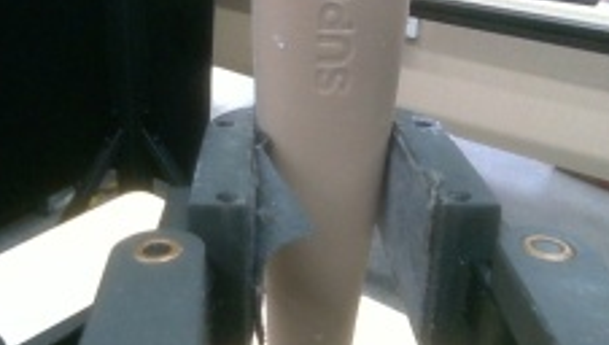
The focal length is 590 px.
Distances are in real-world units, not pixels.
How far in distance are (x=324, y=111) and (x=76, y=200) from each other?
169.1 centimetres

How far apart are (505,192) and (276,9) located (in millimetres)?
2250

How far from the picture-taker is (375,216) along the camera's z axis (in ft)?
0.362

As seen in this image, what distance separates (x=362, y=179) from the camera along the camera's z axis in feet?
0.321

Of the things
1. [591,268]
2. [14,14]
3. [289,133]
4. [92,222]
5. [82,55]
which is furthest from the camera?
[82,55]

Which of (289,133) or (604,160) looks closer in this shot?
(289,133)

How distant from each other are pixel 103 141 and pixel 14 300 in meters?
1.227

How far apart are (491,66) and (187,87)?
87.5 cm

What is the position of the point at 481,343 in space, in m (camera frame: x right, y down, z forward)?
(0.023, 0.022, 0.080)

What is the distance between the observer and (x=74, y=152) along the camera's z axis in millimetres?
1632

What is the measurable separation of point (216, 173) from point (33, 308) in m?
0.522

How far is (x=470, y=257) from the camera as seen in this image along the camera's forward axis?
78 millimetres

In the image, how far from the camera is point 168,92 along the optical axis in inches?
66.54

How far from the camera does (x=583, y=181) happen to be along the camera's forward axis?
2.325 m

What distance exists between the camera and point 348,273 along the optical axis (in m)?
0.114

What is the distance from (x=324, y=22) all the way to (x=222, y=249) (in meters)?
0.035

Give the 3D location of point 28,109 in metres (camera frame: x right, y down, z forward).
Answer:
(-0.716, -0.163, 1.459)

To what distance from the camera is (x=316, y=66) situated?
0.087m

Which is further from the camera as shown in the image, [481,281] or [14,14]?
[14,14]

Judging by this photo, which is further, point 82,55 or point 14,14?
point 82,55

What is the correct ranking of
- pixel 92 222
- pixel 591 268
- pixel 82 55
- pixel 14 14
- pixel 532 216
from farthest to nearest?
pixel 532 216, pixel 82 55, pixel 14 14, pixel 92 222, pixel 591 268

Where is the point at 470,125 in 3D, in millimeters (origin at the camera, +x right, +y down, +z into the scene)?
(495, -145, 1788)

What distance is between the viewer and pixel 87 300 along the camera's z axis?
54.7 centimetres
